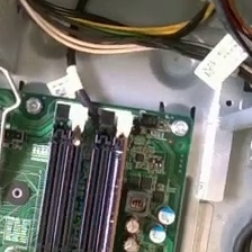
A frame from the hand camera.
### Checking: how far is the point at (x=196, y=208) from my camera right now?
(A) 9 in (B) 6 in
(A)

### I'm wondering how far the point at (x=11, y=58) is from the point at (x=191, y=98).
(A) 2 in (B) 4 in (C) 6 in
(B)

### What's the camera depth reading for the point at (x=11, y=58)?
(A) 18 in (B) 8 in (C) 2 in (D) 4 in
(B)

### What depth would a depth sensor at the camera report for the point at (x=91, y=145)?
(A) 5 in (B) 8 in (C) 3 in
(B)

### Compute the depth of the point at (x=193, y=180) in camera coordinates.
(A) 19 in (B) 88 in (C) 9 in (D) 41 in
(C)

